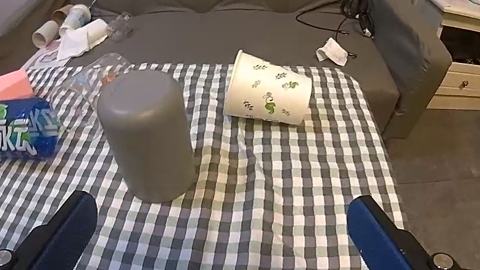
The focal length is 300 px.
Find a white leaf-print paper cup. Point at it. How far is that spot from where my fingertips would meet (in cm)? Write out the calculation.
Where the fingertips would meet: pixel (226, 191), depth ≈ 12.9 cm
White leaf-print paper cup: pixel (268, 91), depth ≈ 29.4 cm
Forward = object depth - fingertip depth = 29.4 - 12.9 = 16.5 cm
Right of the fingertips ≈ 4.3 cm
Down from the fingertips ≈ -5.3 cm
Straight-line distance = sqrt(forward^2 + right^2 + down^2) = sqrt(16.5^2 + 4.3^2 + (-5.3)^2) = 17.9 cm
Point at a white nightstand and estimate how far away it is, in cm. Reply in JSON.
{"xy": [466, 85], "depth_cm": 94.4}
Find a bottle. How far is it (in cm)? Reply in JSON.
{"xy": [10, 129], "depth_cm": 26.2}
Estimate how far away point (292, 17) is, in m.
1.002
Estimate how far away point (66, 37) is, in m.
0.921
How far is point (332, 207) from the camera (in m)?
0.248
